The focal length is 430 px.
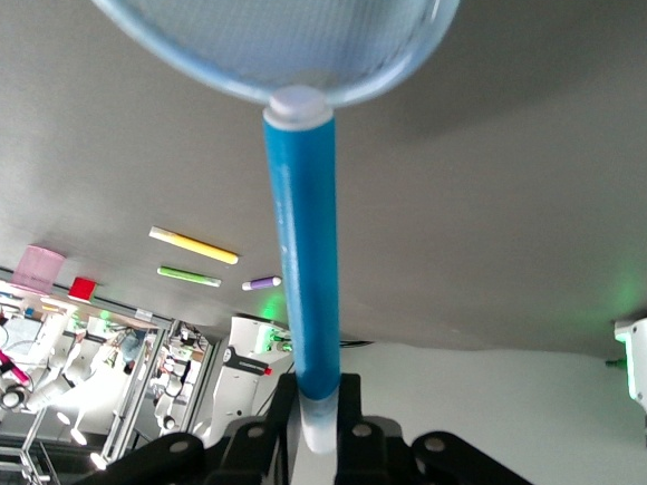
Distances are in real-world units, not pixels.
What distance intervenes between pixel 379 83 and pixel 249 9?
48 mm

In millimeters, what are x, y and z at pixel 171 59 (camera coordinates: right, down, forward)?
(-42, -50, 121)

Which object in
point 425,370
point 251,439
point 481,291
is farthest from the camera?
point 425,370

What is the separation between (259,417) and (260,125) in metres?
0.24

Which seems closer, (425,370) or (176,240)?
(176,240)

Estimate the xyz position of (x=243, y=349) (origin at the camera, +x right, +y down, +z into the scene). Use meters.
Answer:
(-0.222, 0.300, 1.209)

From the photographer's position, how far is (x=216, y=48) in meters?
0.13

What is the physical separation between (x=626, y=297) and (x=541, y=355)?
38.6 cm

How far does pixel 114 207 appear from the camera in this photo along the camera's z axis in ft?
1.95

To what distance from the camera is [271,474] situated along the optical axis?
10.9cm

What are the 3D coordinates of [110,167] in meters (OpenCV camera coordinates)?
(-0.227, -0.080, 0.469)

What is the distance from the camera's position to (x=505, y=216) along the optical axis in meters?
0.36

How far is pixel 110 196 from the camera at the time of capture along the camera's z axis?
0.55 metres

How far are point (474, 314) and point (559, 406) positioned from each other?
0.27 metres

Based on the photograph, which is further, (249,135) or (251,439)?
(249,135)

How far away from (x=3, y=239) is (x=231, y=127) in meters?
0.94

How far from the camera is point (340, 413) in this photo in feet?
0.43

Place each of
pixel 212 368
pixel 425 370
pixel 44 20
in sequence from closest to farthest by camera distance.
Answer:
pixel 44 20, pixel 425 370, pixel 212 368

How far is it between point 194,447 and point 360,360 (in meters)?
1.10

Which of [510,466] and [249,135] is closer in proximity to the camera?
[249,135]

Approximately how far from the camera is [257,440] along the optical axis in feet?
0.38

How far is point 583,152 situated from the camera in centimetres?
26.6

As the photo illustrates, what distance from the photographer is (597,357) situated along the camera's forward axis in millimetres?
734
